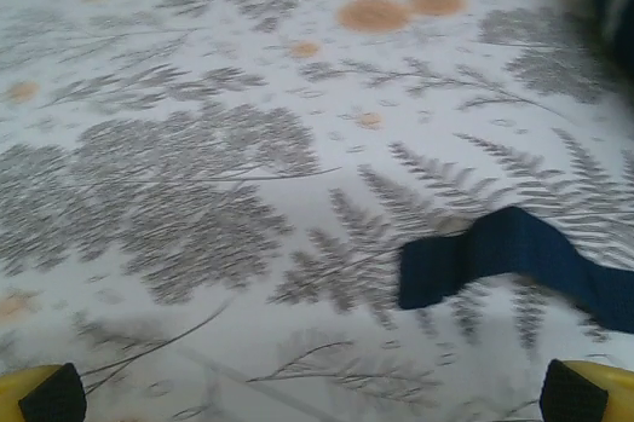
**Is the dark strap @ [509, 242] still farther away than 2.1 centimetres along the line the tool tip is pointing? True or false?**
true

**Which side would I find the dark strap @ [509, 242] on relative to my fingers, left or right?**
right

